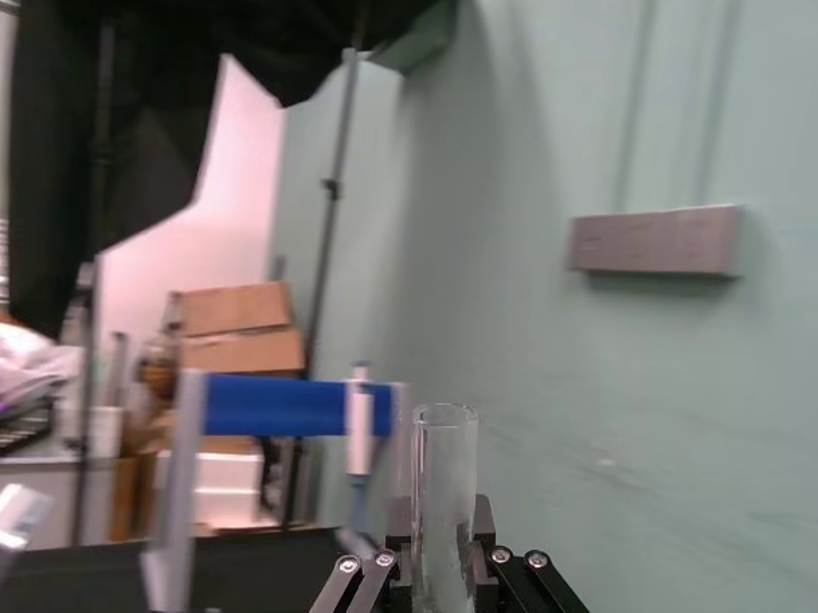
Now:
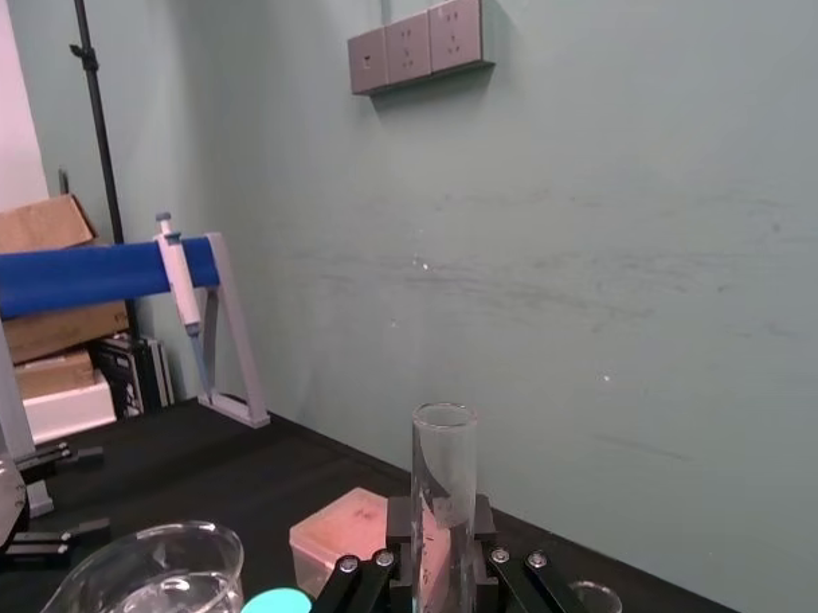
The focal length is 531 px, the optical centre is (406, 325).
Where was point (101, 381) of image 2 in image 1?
[255, 452]
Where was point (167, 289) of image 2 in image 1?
[343, 433]
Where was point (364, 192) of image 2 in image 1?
[555, 364]
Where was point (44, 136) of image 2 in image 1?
[277, 225]
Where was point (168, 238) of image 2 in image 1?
[360, 386]
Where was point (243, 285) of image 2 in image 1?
[407, 409]
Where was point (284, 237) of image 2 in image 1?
[459, 378]
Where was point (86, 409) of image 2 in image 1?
[236, 474]
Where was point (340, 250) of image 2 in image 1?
[514, 411]
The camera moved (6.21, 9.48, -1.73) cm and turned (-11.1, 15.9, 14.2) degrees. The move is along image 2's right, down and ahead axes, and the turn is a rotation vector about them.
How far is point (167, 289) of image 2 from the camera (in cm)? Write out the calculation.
Match in image 1: (343, 433)
Lens distortion: small
With the camera's turn undone = (343, 433) rotated by (11.1, -15.9, -14.2) degrees = (207, 364)
Disparity in y = 364 - 289 = 75 px
Pixels from centre = 364 - 325 = 39 px
Depth = (focal length · move down - pixels from centre · move ahead) / disparity = (531 · 9.48 - 39 · (-1.73)) / 75 = (5033.88 - (-67.47)) / 75 = 5101.35 / 75 = 68.0 cm
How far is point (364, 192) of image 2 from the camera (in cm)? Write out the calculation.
Match in image 1: (555, 364)
Lens distortion: small
With the camera's turn undone = (555, 364) rotated by (11.1, -15.9, -14.2) degrees = (398, 243)
Disparity in y = 243 - 192 = 51 px
Pixels from centre = 243 - 325 = -82 px
Depth = (focal length · move down - pixels from centre · move ahead) / disparity = (531 · 9.48 - (-82) · (-1.73)) / 51 = (5033.88 - 141.86) / 51 = 4892.02 / 51 = 95.9 cm
